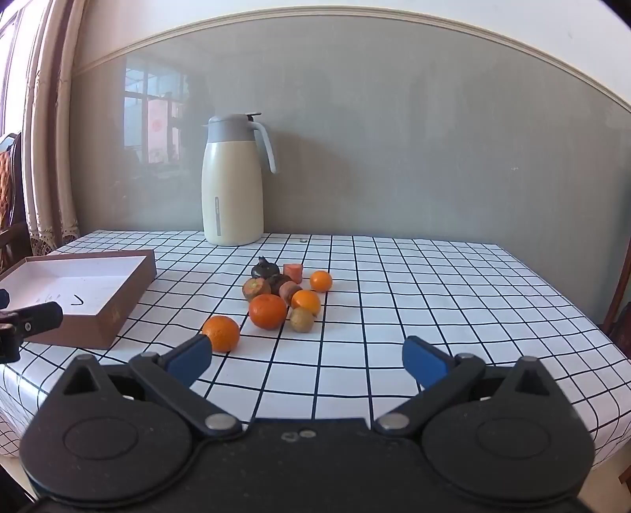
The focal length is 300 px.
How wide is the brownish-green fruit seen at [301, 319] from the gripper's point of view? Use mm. 27 mm
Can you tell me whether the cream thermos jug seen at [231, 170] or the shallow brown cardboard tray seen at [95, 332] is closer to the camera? The shallow brown cardboard tray
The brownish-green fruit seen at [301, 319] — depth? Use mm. 325 mm
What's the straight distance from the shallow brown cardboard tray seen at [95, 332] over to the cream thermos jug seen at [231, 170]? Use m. 0.402 m
